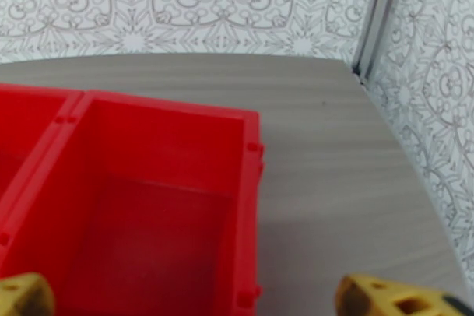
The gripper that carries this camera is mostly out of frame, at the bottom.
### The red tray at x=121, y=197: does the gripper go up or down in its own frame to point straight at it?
Down.

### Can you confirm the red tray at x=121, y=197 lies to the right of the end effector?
No.

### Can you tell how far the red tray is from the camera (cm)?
24.2 centimeters.

